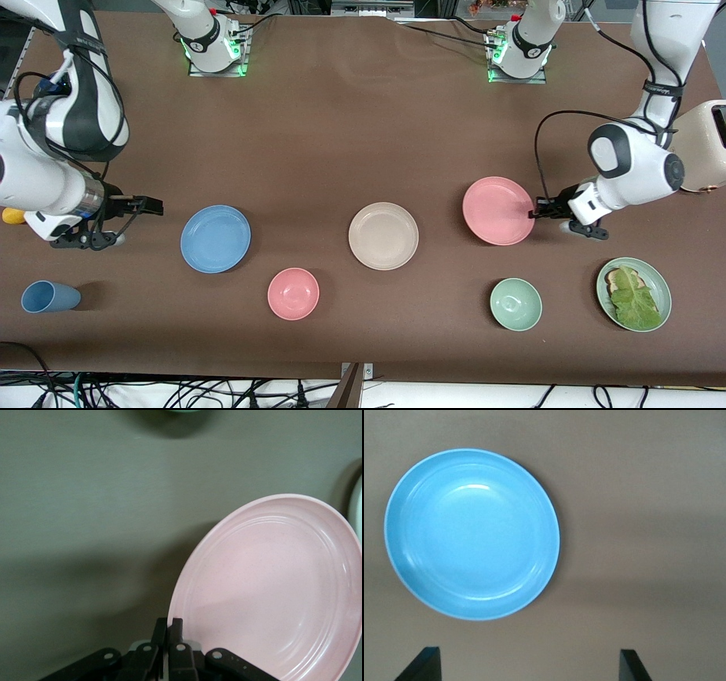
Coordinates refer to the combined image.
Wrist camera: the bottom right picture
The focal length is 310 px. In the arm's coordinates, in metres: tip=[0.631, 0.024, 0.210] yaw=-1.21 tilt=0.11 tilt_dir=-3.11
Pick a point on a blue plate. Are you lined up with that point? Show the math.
Blue plate: pixel (473, 533)
Where the gripper would land: (547, 559)
Offset right in the picture: about -0.088 m
Offset up in the picture: about 0.030 m
Picture right, in the arm's axes = (cos(yaw), sin(yaw)) = (cos(-1.21), sin(-1.21)) = (0.353, -0.936)
Picture up, in the arm's axes = (-sin(yaw), cos(yaw)) = (0.936, 0.353)
Move = offset right * picture right + offset up * picture up = -0.088 * (0.353, -0.936) + 0.030 * (0.936, 0.353) = (-0.003, 0.093) m
Target = tip + move = (0.631, 0.024) + (-0.003, 0.093) = (0.628, 0.117) m
Length of the move = sqrt((-0.003)^2 + 0.093^2) = 0.093 m
Lined up (within 0.02 m)? 0.093 >= 0.02, so no
